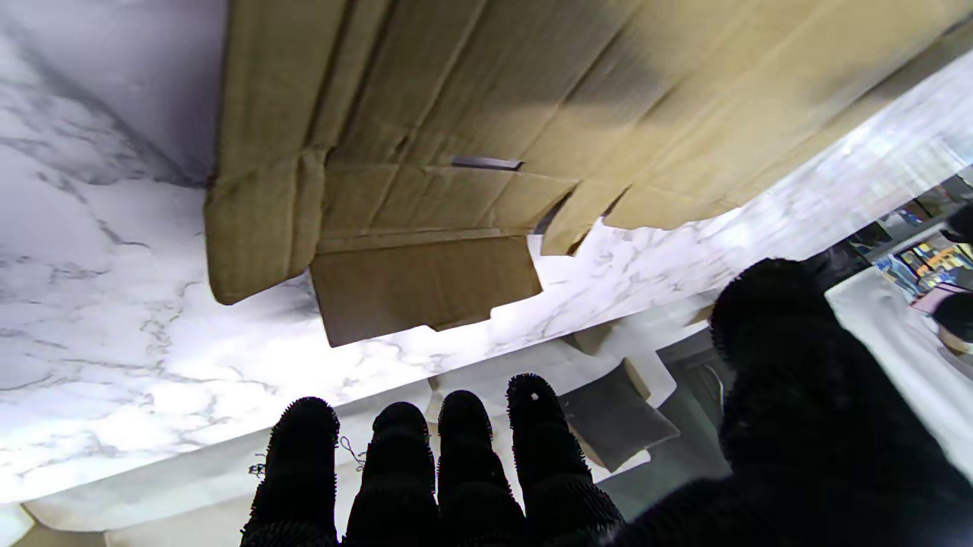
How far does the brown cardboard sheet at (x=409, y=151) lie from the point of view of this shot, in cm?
approximately 10.8 cm
